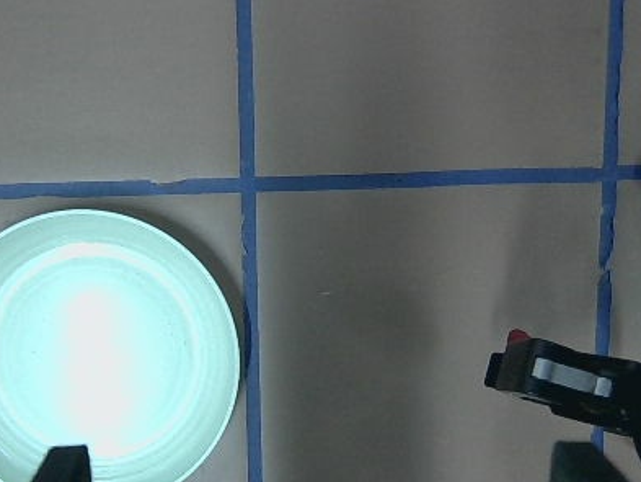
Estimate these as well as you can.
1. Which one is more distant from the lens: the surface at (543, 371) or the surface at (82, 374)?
The surface at (82, 374)
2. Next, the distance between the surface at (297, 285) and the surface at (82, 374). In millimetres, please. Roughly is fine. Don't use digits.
One hundred fifty-five millimetres
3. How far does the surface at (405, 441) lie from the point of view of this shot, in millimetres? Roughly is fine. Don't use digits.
Five hundred twenty-four millimetres
